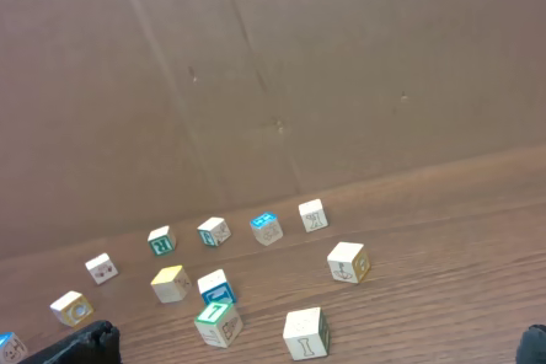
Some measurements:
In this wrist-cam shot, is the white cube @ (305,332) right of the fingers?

No.

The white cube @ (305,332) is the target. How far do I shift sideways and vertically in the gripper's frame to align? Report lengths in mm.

left: 20, down: 164

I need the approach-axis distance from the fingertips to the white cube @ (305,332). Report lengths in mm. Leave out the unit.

179

